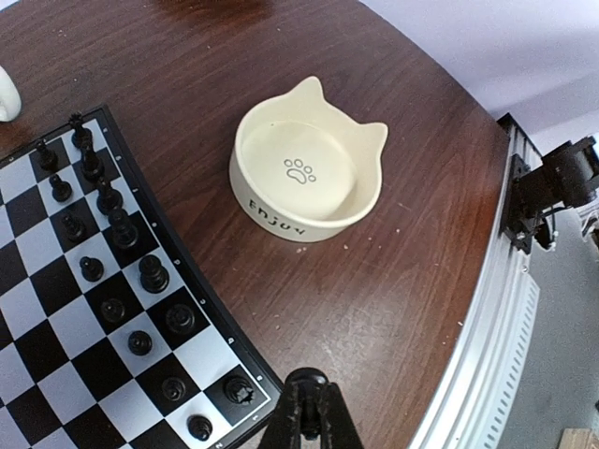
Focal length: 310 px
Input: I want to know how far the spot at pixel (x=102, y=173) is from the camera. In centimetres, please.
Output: 19.6 cm
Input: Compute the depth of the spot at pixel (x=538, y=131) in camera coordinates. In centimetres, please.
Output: 51.3 cm
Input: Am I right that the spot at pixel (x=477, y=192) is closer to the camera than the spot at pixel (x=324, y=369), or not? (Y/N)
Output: N
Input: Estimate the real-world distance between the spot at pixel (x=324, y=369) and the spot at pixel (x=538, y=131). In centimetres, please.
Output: 63.5 cm
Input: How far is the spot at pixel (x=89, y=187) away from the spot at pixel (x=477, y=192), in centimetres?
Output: 43.6 cm
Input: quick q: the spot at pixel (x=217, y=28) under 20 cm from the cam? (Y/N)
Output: N
